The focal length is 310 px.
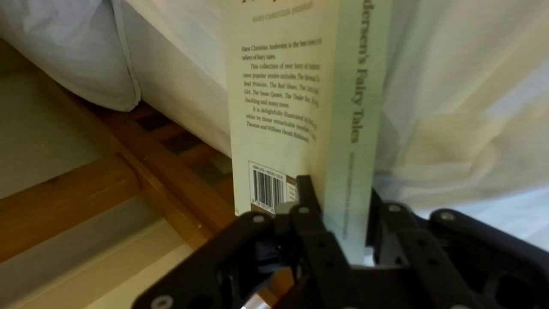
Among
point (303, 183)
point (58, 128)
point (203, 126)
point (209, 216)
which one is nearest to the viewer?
point (303, 183)

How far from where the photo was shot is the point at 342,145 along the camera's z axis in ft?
0.404

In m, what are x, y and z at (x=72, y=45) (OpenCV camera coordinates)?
(-0.363, -0.197, 0.558)

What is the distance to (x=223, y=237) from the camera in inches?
4.24

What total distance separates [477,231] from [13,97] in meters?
1.240

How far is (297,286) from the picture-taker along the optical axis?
0.292 ft

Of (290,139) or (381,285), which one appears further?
(290,139)

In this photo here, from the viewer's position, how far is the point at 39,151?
76.9 cm

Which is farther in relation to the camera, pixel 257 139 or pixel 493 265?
pixel 257 139

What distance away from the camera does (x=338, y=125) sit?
0.120 m

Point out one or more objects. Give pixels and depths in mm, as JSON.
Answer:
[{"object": "pale green book", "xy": [279, 107], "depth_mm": 169}]

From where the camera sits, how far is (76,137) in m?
0.799

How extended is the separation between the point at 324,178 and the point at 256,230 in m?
0.037

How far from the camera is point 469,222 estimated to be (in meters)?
0.115

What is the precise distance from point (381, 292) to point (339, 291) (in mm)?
17

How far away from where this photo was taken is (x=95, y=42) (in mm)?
574

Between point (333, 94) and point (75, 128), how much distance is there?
0.901 metres

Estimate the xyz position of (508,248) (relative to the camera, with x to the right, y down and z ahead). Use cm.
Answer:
(7.4, 2.9, 10.0)
